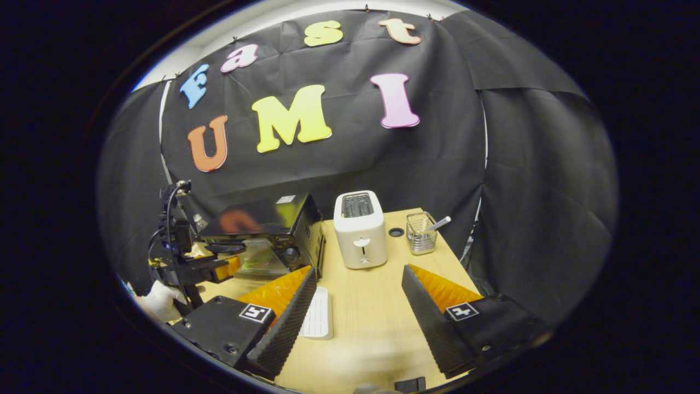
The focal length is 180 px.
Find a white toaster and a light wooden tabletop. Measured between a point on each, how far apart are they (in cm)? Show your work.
White toaster: pixel (359, 230), depth ≈ 38.4 cm
Light wooden tabletop: pixel (377, 306), depth ≈ 31.8 cm
Gap across the image ≈ 19.2 cm
Depth gap = 38.4 − 31.8 = 6.6 cm
Straight-line distance = √(gap across the image² + depth gap²) = √(19.2² + 6.6²) = 20.3 cm
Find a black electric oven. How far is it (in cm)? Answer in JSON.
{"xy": [262, 235], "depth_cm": 33.6}
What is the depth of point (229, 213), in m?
0.458
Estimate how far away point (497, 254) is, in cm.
61.8
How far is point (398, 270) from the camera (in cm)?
41.3
